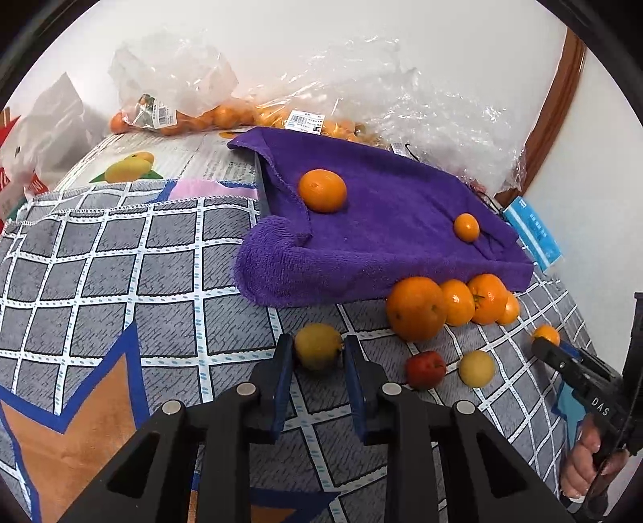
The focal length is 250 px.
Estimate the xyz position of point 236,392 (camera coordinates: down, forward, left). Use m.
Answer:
(0.037, 0.073, 0.027)

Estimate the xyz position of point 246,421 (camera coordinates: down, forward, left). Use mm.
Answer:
(43, 64, 22)

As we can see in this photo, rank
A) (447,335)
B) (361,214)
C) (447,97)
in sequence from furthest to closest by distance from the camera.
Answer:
(447,97) → (361,214) → (447,335)

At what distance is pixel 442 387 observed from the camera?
0.435 ft

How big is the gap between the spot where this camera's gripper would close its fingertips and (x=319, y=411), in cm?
3.7

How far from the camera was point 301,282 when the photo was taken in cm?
12.7

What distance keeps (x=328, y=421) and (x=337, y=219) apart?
15.7 cm

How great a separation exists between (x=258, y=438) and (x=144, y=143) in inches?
13.84

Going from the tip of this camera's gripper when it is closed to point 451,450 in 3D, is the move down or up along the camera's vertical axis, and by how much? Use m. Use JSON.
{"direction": "down", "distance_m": 0.016}

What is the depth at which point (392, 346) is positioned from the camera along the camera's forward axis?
14.3cm

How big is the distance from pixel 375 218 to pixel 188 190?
17.3 centimetres

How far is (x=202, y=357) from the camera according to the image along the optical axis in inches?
4.25

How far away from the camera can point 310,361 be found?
0.113 m

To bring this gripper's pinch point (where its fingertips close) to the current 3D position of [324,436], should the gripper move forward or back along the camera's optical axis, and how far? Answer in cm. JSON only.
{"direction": "back", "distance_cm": 3.3}

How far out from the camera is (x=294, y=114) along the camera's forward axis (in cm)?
31.8

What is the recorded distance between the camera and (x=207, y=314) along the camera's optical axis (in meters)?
0.123

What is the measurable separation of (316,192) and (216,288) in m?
0.108

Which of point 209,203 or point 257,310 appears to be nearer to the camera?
point 257,310

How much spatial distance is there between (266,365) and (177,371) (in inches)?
1.92

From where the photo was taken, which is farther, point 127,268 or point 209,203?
point 209,203

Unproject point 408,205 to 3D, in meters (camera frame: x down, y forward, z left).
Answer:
(-0.088, 0.271, -0.108)

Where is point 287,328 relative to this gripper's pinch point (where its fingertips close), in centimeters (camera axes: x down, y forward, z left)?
(-0.8, 0.2, 1.6)

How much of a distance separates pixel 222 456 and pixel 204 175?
23.3cm

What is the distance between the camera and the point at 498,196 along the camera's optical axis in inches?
23.22

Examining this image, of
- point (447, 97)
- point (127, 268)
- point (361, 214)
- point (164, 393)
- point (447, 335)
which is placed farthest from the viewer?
point (447, 97)

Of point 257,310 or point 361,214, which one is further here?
point 361,214

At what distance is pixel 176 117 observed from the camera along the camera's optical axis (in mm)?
226
